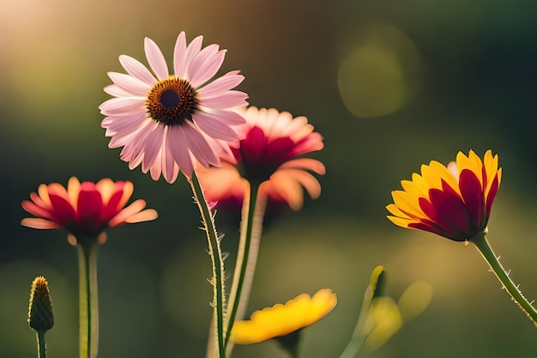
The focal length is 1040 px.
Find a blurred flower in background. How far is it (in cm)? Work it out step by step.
Position in the image: (84, 206)
Opposite edges: (24, 208), (153, 209)
Apparent size = √((153 − 24)² + (209 − 208)²) = 129 px
True size ≈ 5.8 cm
Distance = focal length × true size / apparent size = 1040 × 5.8 / 129 = 46.8 cm
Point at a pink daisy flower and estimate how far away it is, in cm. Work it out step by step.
Position in the image: (172, 109)
Opposite edges: (109, 147), (238, 71)
Apparent size = √((238 − 109)² + (147 − 71)²) = 150 px
True size ≈ 6.1 cm
Distance = focal length × true size / apparent size = 1040 × 6.1 / 150 = 42.3 cm
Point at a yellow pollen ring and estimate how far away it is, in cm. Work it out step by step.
Position in the image: (171, 101)
Opposite edges: (147, 109), (196, 94)
Apparent size = √((196 − 147)² + (109 − 94)²) = 51 px
True size ≈ 2.1 cm
Distance = focal length × true size / apparent size = 1040 × 2.1 / 51 = 42.8 cm
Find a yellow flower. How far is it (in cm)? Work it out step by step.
Position in the image: (449, 197)
Opposite edges: (389, 219), (501, 177)
Apparent size = √((501 − 389)² + (219 − 177)²) = 120 px
True size ≈ 4.9 cm
Distance = focal length × true size / apparent size = 1040 × 4.9 / 120 = 42.5 cm
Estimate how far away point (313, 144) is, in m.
0.47
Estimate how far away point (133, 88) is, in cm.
43.9
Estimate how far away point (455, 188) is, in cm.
43.0
